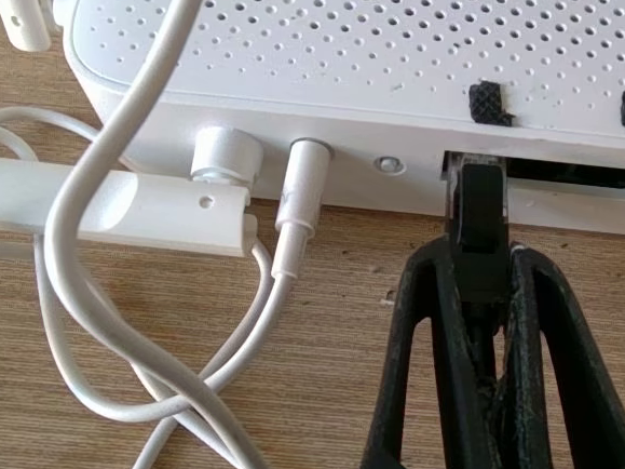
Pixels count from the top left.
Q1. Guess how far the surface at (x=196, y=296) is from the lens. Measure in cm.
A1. Its depth is about 15.7cm.

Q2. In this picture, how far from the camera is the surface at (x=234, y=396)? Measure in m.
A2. Roughly 0.145m from the viewpoint.

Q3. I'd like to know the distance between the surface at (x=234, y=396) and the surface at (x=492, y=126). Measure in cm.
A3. About 7.4cm.

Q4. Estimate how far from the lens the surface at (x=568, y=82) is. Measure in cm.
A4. 13.2cm.

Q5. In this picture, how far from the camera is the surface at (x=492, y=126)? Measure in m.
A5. I'd estimate 0.130m.

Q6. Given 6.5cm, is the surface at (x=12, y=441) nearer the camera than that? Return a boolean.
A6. False

